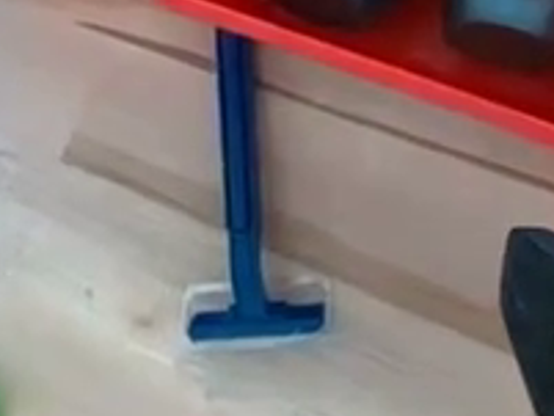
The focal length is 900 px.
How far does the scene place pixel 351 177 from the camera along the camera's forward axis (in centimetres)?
26.2

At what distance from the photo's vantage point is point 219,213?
271 millimetres

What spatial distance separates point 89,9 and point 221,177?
0.074 m

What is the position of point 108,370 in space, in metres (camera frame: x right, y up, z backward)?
(-0.052, -0.049, -0.276)

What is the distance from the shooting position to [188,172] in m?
0.275

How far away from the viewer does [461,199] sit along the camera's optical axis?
25.4cm

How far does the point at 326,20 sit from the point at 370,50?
18 mm

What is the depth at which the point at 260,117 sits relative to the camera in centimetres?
27.1

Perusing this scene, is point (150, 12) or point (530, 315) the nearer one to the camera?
point (530, 315)

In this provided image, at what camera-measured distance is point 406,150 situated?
25.9cm

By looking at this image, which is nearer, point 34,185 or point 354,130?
point 354,130

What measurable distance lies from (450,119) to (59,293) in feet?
0.427

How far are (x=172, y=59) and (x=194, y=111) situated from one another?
0.062 feet

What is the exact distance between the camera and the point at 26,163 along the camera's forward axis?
0.949 ft

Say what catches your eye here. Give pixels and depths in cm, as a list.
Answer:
- blue razor (238, 202): 25.9 cm

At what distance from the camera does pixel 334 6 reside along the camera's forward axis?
23.1cm

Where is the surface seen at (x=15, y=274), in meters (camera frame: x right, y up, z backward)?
(-0.085, -0.021, -0.287)

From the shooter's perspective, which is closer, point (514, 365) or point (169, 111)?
point (514, 365)
